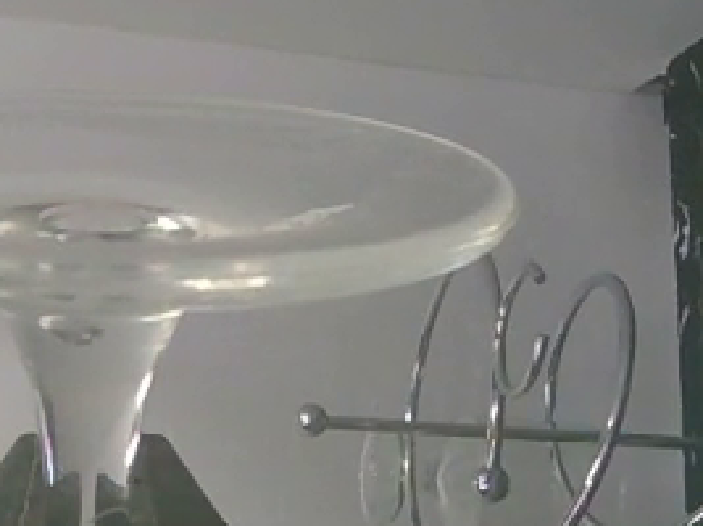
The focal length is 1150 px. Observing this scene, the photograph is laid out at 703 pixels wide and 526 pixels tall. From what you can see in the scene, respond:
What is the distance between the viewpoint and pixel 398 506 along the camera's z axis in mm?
765

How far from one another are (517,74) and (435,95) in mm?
61

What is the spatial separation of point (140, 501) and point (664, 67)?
0.796m

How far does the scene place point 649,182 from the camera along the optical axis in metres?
0.850

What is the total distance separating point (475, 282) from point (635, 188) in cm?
13.3

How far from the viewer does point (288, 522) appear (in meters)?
0.743

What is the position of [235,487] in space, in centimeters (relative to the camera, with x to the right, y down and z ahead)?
(-7.6, 14.6, 73.6)

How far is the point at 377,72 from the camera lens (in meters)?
0.845

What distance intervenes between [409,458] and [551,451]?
0.326ft

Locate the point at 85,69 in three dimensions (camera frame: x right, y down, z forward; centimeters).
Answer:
(-18.3, -13.4, 77.4)

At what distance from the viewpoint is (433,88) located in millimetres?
856

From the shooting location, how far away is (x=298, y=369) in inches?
30.31

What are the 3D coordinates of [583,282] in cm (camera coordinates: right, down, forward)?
(15.6, 1.5, 85.1)

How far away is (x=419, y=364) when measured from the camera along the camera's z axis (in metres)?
0.792

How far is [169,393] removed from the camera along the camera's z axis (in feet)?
2.419

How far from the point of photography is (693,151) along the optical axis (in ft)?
2.623
